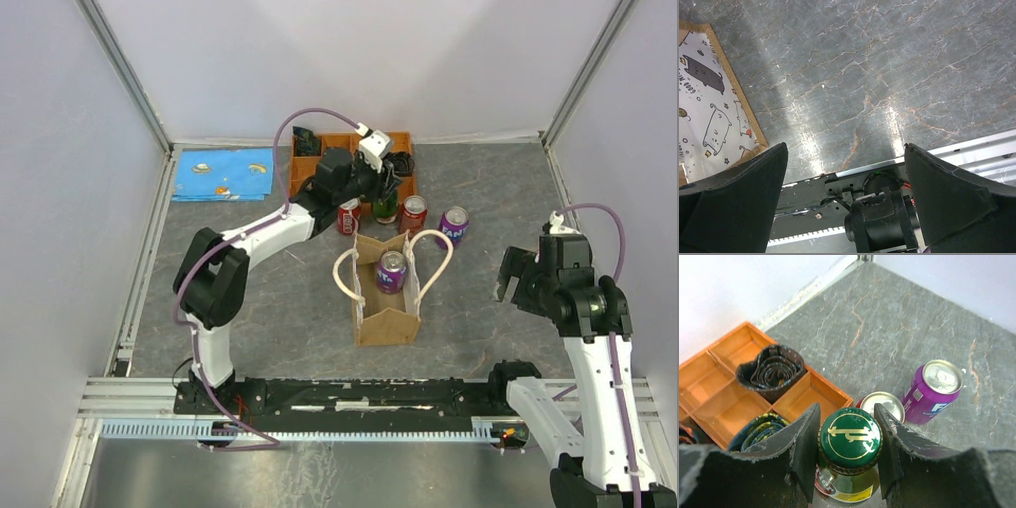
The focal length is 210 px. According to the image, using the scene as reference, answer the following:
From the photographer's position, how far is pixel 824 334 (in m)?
0.45

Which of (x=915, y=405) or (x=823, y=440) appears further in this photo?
(x=915, y=405)

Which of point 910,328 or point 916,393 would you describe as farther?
point 910,328

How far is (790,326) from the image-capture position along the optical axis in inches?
17.94

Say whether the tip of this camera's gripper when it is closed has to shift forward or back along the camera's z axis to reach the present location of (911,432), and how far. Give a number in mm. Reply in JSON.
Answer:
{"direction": "back", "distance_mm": 55}

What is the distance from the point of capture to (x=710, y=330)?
356 mm

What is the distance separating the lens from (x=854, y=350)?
1.422 ft

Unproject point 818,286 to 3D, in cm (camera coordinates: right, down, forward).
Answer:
(-8.2, -24.1, 52.2)

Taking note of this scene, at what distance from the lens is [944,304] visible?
52.6 cm

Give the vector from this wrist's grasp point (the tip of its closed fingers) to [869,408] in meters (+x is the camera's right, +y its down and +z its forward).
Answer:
(0.025, 0.014, 0.098)

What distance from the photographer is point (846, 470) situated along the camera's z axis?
0.09 metres

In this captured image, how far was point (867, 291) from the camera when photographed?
20.94 inches

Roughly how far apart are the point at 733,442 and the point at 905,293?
51.0 centimetres

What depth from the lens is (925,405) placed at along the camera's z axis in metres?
0.29

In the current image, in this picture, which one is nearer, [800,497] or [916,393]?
[800,497]

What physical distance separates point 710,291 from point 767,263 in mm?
116

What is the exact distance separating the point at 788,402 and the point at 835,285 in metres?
0.35

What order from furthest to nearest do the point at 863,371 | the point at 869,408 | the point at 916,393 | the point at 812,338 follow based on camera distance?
1. the point at 812,338
2. the point at 863,371
3. the point at 916,393
4. the point at 869,408

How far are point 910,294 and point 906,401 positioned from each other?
340mm

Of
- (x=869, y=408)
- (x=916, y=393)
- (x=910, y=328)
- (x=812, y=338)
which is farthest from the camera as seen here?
(x=910, y=328)

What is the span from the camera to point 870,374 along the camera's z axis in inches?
15.97

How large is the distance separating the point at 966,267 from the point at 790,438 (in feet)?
1.98

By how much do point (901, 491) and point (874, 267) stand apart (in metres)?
0.64

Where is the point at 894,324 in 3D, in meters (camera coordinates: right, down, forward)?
(0.102, -0.134, 0.480)

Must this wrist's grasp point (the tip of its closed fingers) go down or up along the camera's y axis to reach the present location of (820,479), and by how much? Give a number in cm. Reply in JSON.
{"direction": "down", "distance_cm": 4.2}

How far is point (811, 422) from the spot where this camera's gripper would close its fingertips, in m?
0.04

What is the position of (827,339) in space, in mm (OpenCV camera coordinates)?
(-50, -91, 444)
